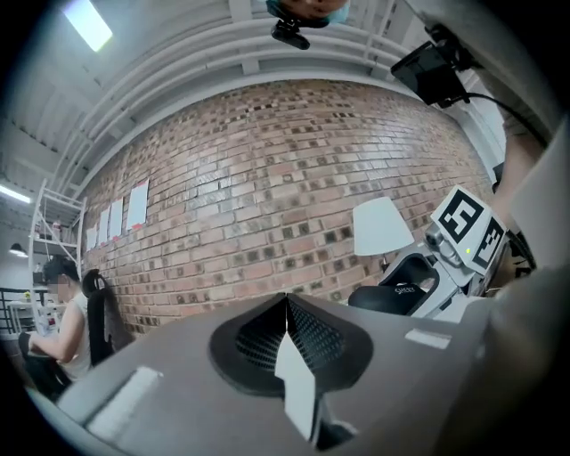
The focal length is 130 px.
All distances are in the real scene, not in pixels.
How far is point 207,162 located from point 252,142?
0.26 metres

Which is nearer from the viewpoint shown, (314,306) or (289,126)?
(314,306)

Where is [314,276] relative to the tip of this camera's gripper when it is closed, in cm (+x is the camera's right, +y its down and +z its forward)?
(11.0, 14.0, 39.5)

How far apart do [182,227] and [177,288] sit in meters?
0.28

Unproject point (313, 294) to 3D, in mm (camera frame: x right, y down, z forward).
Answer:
(115, 263, 491)

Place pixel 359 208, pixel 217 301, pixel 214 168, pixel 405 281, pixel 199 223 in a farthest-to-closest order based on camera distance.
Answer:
pixel 214 168 > pixel 199 223 > pixel 217 301 > pixel 359 208 > pixel 405 281

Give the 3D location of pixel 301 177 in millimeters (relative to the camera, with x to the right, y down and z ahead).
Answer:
(76, -228, 587)

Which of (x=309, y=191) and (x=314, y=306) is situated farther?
(x=309, y=191)

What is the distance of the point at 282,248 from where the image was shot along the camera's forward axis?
20.75 inches

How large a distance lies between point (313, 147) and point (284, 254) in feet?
1.80

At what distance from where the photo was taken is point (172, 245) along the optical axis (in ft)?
1.74

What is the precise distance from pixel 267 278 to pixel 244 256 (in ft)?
0.41

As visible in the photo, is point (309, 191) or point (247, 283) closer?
point (247, 283)

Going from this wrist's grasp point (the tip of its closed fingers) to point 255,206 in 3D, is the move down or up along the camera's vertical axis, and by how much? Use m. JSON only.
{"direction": "up", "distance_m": 0.145}

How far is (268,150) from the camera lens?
2.033 ft

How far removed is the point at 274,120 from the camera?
2.195 feet

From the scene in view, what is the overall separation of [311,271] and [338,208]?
0.950 ft

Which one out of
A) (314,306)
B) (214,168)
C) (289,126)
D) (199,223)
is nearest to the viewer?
(314,306)

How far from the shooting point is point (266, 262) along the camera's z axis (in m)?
0.52

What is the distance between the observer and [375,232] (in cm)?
38.8

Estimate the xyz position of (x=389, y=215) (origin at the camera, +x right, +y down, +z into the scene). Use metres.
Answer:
(0.351, -0.039, 0.383)

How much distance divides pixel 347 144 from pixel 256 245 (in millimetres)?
709

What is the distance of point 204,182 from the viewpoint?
591 millimetres

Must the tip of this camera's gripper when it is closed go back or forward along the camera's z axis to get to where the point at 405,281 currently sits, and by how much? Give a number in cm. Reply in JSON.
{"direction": "forward", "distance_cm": 7.3}

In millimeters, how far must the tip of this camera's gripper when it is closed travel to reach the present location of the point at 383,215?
432

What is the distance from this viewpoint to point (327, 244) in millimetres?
529

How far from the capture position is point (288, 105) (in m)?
0.70
